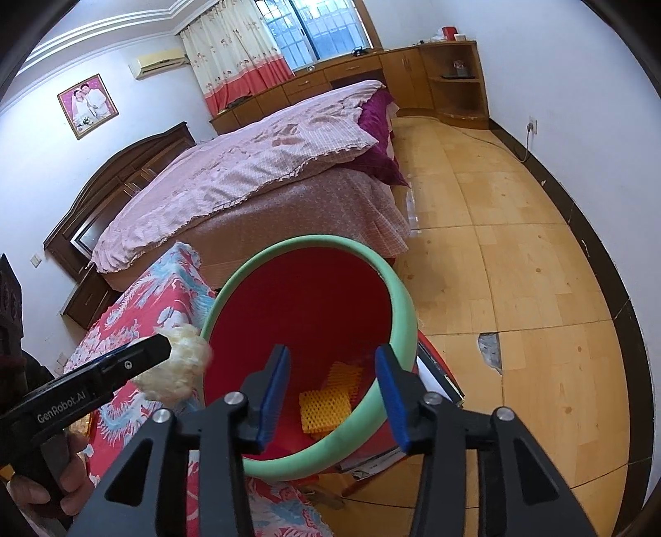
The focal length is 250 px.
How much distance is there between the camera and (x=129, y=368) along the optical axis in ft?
0.364

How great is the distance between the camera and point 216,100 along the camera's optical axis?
7.959 ft

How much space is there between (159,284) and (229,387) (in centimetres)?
19.9

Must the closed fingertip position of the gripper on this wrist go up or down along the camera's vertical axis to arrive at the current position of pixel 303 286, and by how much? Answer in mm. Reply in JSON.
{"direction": "up", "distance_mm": 37}

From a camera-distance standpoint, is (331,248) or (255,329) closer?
(331,248)

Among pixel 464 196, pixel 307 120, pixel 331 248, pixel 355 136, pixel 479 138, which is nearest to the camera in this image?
pixel 331 248

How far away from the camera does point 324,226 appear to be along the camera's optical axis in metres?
0.647

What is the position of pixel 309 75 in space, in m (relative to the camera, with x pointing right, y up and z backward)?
(-0.238, 2.312, -2.043)

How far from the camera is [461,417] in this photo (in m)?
0.064

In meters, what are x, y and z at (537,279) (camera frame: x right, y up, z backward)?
(0.709, 0.026, -0.660)

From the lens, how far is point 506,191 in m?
0.982

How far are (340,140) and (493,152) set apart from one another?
4.479ft

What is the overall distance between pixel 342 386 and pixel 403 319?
0.264m

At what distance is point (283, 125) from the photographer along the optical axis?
3.647 ft

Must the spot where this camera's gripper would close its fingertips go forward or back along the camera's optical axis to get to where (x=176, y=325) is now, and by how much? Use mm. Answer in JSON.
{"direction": "forward", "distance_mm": 114}

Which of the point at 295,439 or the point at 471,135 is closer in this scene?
the point at 295,439

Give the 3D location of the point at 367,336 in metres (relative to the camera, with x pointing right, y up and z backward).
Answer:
(0.054, -0.073, -0.370)

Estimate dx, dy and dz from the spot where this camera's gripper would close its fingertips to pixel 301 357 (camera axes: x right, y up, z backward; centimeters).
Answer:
(-5.0, -7.9, -27.4)

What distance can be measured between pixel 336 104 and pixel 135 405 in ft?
4.096

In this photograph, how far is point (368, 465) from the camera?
0.319 metres

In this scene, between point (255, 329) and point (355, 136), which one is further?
point (355, 136)

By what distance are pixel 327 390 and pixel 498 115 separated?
2014mm

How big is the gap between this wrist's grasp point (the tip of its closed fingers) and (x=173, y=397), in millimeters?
124

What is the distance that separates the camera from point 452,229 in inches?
37.03

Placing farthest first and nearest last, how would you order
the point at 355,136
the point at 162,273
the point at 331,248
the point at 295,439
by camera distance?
the point at 355,136 → the point at 162,273 → the point at 295,439 → the point at 331,248

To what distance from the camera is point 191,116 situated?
2.296 meters

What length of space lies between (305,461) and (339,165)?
1.991ft
